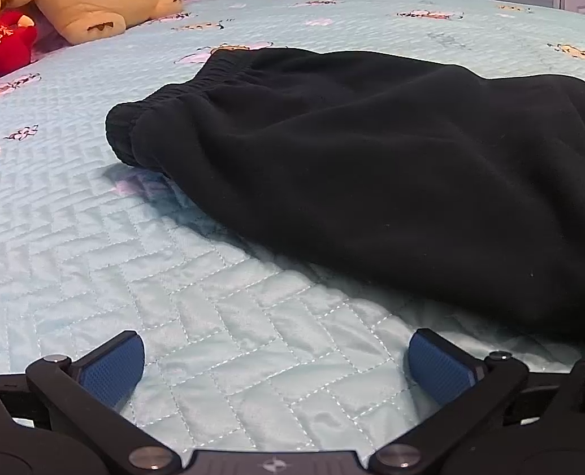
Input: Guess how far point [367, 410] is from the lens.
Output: 0.120 m
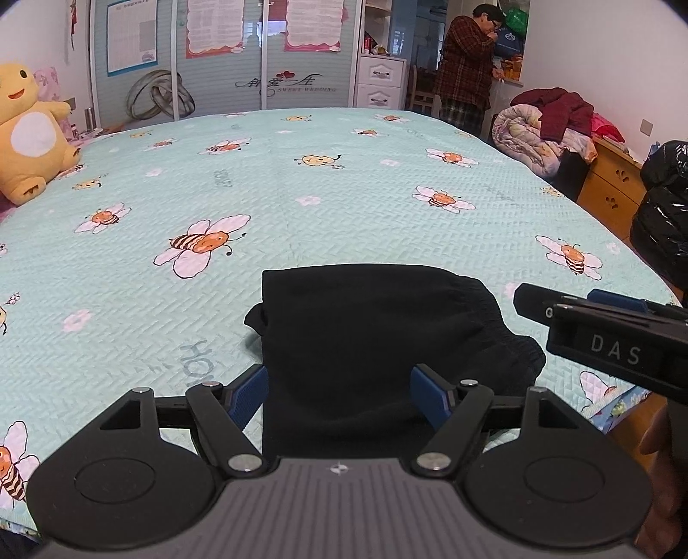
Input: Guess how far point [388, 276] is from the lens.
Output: 0.372 m
